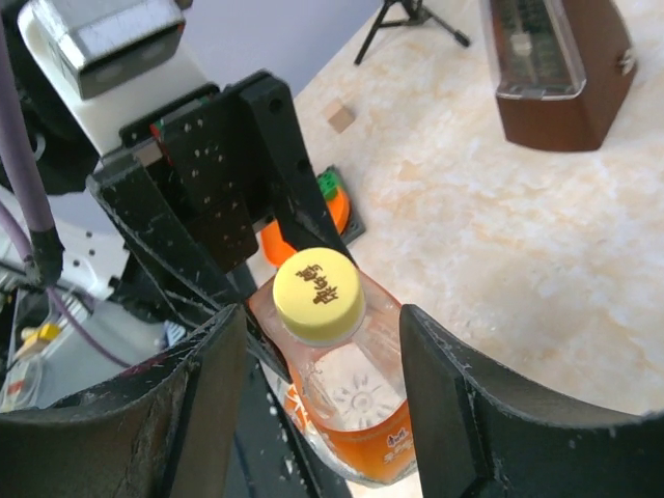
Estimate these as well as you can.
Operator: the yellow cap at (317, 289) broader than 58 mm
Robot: No.
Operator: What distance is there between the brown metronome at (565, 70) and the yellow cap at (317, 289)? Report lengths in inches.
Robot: 12.8 in.
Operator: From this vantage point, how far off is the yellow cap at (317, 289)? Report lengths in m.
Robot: 0.143 m.
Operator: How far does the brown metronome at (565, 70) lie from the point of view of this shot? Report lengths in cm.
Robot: 35.5 cm.
